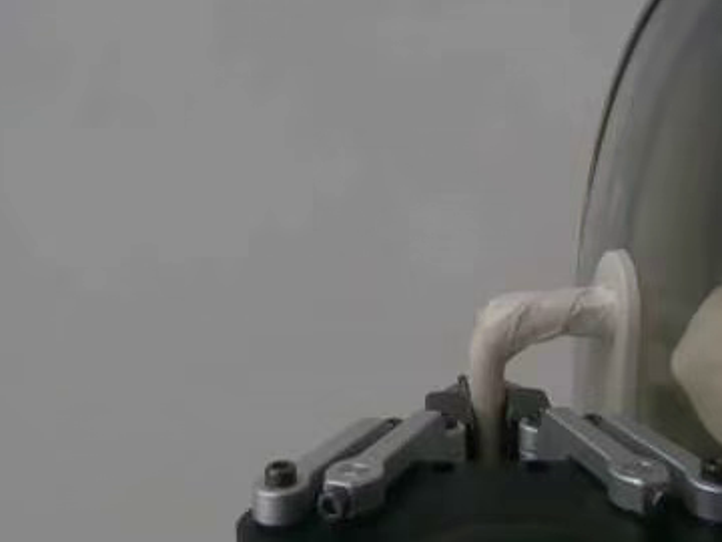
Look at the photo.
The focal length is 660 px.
Question: The spot at pixel x=95, y=91 is how far from the camera? [centimetres] Digits only.
Answer: 47.8

Question: Distance, the spot at pixel x=349, y=173 to the spot at pixel x=546, y=247? [centimetres] Digits only.
Answer: 15.2

Question: Quick one: depth of the spot at pixel x=516, y=49? [centimetres] Digits only.
Answer: 45.9

Question: please estimate depth for the spot at pixel x=410, y=207
[centimetres] Digits only.
Answer: 47.6

Question: how far away is the spot at pixel x=349, y=173 from the camera in this shot
[centimetres] Digits only.
Answer: 47.6

Question: Is the spot at pixel x=67, y=340 at less than 20 cm from the camera?
Answer: no

Question: Is distance camera to the spot at pixel x=546, y=247 smaller than 35 cm?
Answer: no

